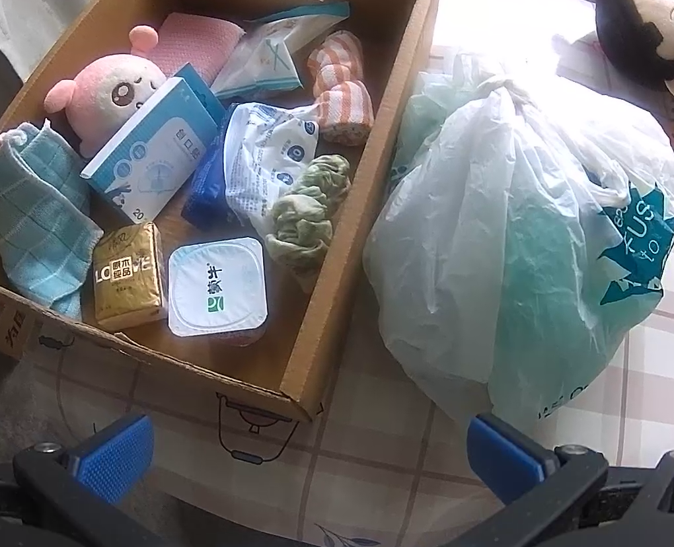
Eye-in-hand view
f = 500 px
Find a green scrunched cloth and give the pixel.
(308, 207)
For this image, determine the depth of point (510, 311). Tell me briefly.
Roughly 0.246 m.
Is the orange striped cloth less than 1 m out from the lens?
Yes
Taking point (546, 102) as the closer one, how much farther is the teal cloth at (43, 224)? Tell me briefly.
About 0.068 m further away.
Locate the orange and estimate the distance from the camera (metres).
No orange in view, so I can't say.
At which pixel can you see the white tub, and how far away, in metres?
(217, 287), 0.310 m
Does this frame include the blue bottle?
No
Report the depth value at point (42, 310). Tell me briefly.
About 0.256 m from the camera.
